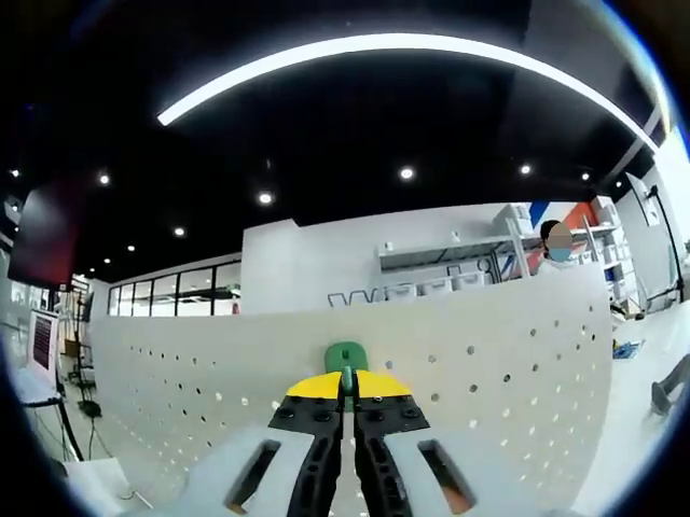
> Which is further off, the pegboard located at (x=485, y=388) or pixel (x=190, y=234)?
pixel (x=190, y=234)
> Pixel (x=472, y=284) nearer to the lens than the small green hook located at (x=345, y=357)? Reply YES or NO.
NO
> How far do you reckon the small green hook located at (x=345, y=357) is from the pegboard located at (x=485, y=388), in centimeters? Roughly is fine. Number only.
9
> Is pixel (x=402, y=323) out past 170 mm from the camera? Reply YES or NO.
NO
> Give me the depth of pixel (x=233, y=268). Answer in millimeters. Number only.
3526
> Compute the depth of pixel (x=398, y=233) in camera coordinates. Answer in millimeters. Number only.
2757
